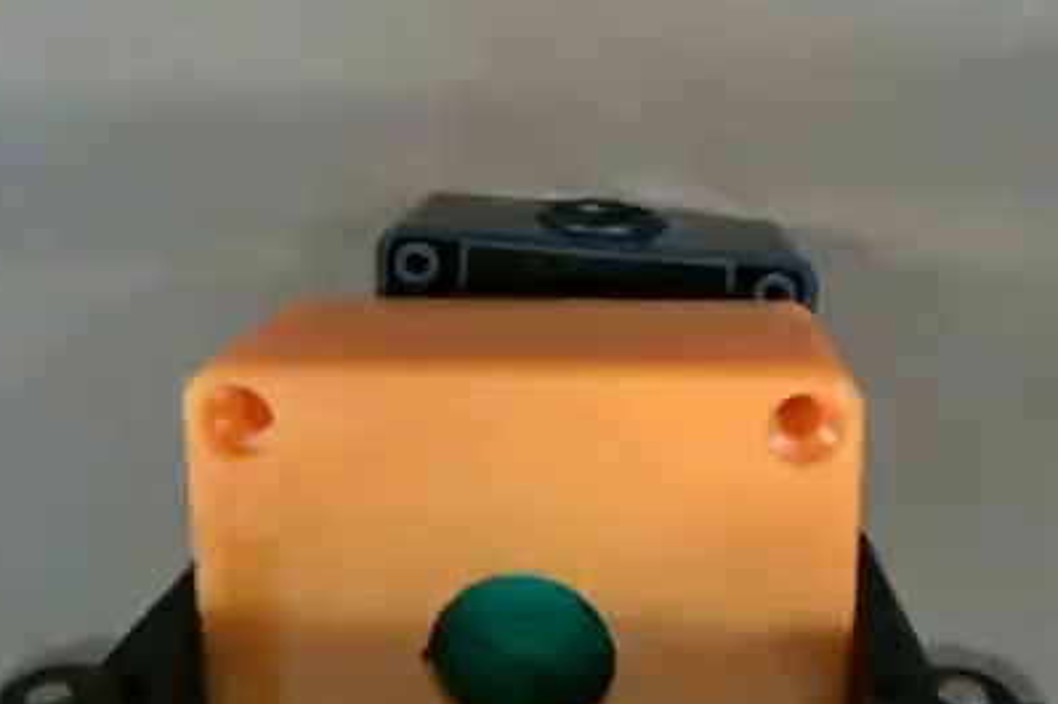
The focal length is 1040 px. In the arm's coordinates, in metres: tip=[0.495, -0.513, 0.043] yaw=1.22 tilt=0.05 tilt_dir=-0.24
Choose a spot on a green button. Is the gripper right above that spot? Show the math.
Green button: pixel (519, 652)
Where the gripper would land: (548, 556)
Error right in the image ≈ -0.001 m
Error up in the image ≈ 0.009 m, ignoring height (the point only appears below the landing spot because of the viewpoint)
Image right, in the arm's axes = (cos(yaw), sin(yaw)) = (cos(1.22), sin(1.22)) = (0.344, 0.939)
Image up, in the arm's axes = (-sin(yaw), cos(yaw)) = (-0.939, 0.344)
Move = error right × image right + error up × image up = -0.001 × (0.344, 0.939) + 0.009 × (-0.939, 0.344) = (-0.009, 0.002) m
New position = tip + move = (0.495, -0.513) + (-0.009, 0.002) = (0.486, -0.511) m
Distance to move = √((-0.009)² + 0.002²) = 0.009 m
Lined up (within 0.02 m)? 0.009 < 0.02, so yes
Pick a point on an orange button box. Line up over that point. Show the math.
Orange button box: pixel (525, 484)
Where the gripper would land: (548, 556)
Error right in the image ≈ 0.000 m
Error up in the image ≈ 0.029 m
Image right, in the arm's axes = (cos(yaw), sin(yaw)) = (cos(1.22), sin(1.22)) = (0.344, 0.939)
Image up, in the arm's axes = (-sin(yaw), cos(yaw)) = (-0.939, 0.344)
Move = error right × image right + error up × image up = 0.000 × (0.344, 0.939) + 0.029 × (-0.939, 0.344) = (-0.027, 0.010) m
New position = tip + move = (0.495, -0.513) + (-0.027, 0.010) = (0.468, -0.503) m
Distance to move = √((-0.027)² + 0.010²) = 0.029 m
Lined up before moving (within 0.02 m)? 0.029 ≥ 0.02, so no
